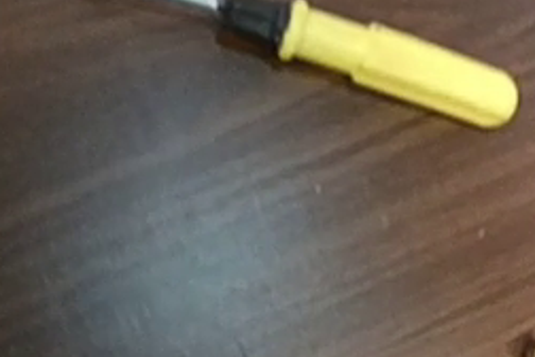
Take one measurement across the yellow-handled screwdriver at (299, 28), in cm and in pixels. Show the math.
Actual span ≈ 1.8 cm
Endpoints: (289, 58), (307, 5)
Apparent span = sqrt((307 - 289)^2 + (58 - 5)^2) = 56 px
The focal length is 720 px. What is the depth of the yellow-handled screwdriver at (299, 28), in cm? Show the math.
Distance from the camera = focal length * actual span / apparent span = 720 * 1.8 / 56 = 23.1 cm
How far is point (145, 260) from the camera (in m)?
0.20
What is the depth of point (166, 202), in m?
0.21
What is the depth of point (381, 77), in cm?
22.0
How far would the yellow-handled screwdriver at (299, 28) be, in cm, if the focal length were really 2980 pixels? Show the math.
Distance from the camera = focal length * actual span / apparent span = 2980 * 1.8 / 56 = 95.8 cm
